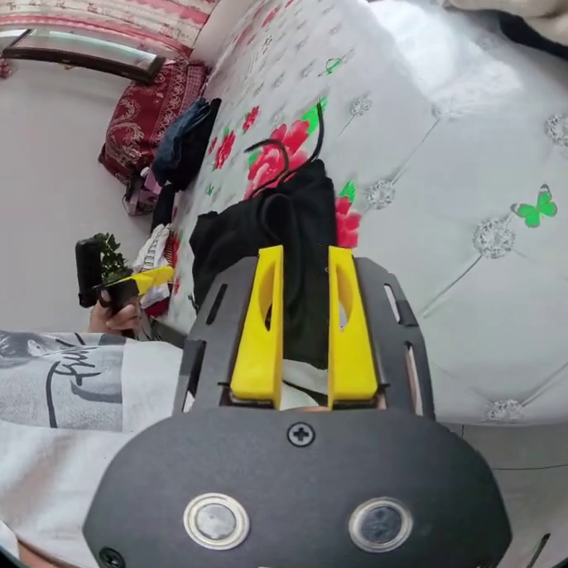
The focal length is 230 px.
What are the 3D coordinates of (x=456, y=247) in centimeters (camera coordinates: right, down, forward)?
(15.1, -2.8, 16.9)

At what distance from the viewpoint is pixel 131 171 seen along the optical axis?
57.83 inches

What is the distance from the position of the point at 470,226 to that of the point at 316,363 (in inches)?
8.63

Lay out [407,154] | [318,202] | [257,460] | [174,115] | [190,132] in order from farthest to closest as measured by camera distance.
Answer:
[174,115] → [190,132] → [318,202] → [407,154] → [257,460]

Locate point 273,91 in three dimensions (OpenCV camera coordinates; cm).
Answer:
(-3.0, -50.1, 47.9)

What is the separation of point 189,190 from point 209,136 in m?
0.28

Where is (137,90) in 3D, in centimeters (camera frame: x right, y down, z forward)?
(-118.5, -146.1, 119.7)

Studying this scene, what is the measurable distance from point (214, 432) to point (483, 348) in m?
0.20

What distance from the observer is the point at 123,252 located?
1612 millimetres

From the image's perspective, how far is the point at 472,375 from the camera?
0.15 metres

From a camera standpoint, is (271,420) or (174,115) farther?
(174,115)

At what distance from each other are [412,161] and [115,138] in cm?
187.6

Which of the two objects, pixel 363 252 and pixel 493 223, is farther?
pixel 363 252

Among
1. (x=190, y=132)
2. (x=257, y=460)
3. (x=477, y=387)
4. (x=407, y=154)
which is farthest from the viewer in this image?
(x=190, y=132)

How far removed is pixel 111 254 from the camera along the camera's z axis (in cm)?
117.6

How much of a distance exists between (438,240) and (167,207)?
146.5 centimetres

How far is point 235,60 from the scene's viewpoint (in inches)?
35.88

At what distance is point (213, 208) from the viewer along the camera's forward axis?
67.6cm

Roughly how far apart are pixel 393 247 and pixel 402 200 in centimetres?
5.1

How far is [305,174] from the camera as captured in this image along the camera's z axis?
0.30m

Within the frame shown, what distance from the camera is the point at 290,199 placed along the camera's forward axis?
0.980ft

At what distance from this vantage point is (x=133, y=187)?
145.4 centimetres
